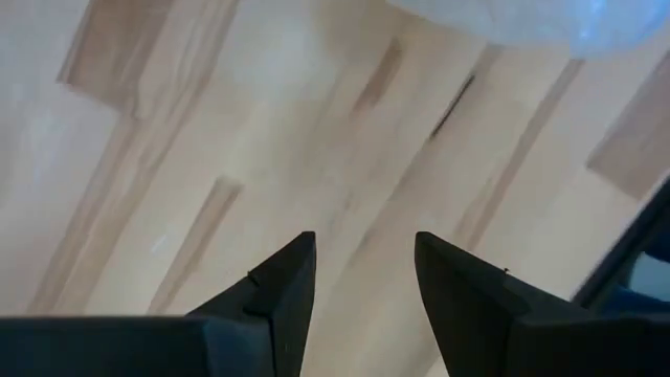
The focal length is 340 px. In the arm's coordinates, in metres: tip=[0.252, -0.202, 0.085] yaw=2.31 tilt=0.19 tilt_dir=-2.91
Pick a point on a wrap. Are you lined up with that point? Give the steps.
Wrap: pixel (523, 22)
Spot straight below the gripper: (341, 197)
Offset right in the picture ~ 0.099 m
Offset up in the picture ~ 0.095 m
Picture right, in the arm's axes = (cos(yaw), sin(yaw)) = (cos(2.31), sin(2.31)) = (-0.674, 0.739)
Picture up, in the arm's axes = (-sin(yaw), cos(yaw)) = (-0.739, -0.674)
Move = offset right * picture right + offset up * picture up = 0.099 * (-0.674, 0.739) + 0.095 * (-0.739, -0.674) = (-0.137, 0.009) m
New position = tip + move = (0.252, -0.202) + (-0.137, 0.009) = (0.115, -0.193) m
Distance to move = sqrt((-0.137)**2 + 0.009**2) = 0.137 m
Lined up (within 0.02 m)? 0.137 >= 0.02, so no
